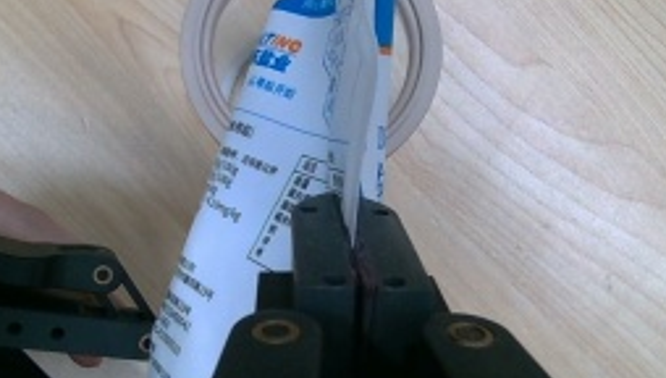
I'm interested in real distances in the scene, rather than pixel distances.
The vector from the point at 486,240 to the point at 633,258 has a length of 71 millimetres.
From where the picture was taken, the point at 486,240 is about 271 millimetres away.
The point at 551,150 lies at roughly 275 millimetres from the camera.
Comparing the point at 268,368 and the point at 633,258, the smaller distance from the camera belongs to the point at 268,368.
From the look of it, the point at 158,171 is 259 millimetres from the camera.
